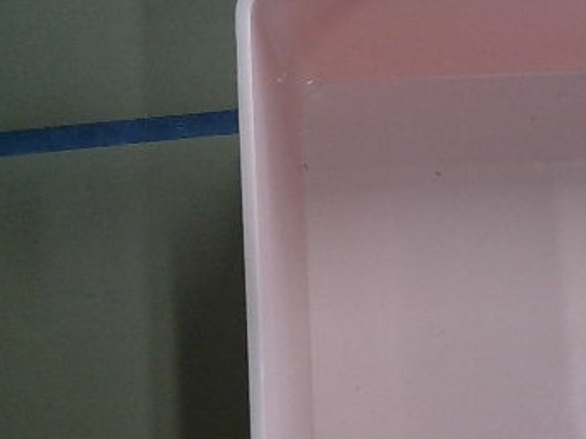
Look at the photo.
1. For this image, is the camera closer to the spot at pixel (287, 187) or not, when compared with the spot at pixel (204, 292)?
Yes.
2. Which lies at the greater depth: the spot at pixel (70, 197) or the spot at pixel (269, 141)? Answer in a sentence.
Given the spot at pixel (70, 197) and the spot at pixel (269, 141), the farther one from the lens is the spot at pixel (70, 197).
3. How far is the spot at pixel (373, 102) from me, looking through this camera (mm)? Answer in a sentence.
In camera coordinates, the spot at pixel (373, 102) has a depth of 317 millimetres.
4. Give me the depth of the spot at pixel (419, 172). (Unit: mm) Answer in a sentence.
The spot at pixel (419, 172) has a depth from the camera of 314 millimetres.
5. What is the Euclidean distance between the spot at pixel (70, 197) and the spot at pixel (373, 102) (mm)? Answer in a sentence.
The spot at pixel (70, 197) and the spot at pixel (373, 102) sit about 129 millimetres from each other.
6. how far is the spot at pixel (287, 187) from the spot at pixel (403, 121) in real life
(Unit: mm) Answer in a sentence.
Between the spot at pixel (403, 121) and the spot at pixel (287, 187), the distance is 68 millimetres.
